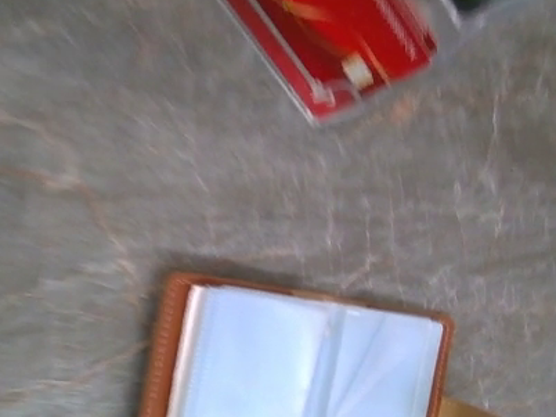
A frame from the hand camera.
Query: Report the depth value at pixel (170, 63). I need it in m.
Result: Maybe 0.209 m.
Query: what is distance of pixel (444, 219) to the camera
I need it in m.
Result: Roughly 0.281 m from the viewpoint.
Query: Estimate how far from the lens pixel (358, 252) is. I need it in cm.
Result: 25.6 cm or so.
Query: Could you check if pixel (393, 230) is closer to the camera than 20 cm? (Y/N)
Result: N
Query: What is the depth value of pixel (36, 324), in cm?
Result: 18.7 cm, roughly.
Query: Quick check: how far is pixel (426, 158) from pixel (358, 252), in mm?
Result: I'd say 59 mm.
